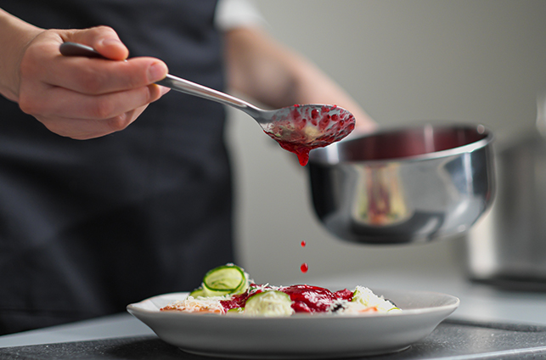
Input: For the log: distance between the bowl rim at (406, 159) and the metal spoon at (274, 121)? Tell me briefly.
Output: About 14.8 cm, straight-line.
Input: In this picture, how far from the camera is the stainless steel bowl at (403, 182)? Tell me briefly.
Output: Roughly 76.5 cm.
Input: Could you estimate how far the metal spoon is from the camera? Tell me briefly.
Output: It's about 67.2 cm away.
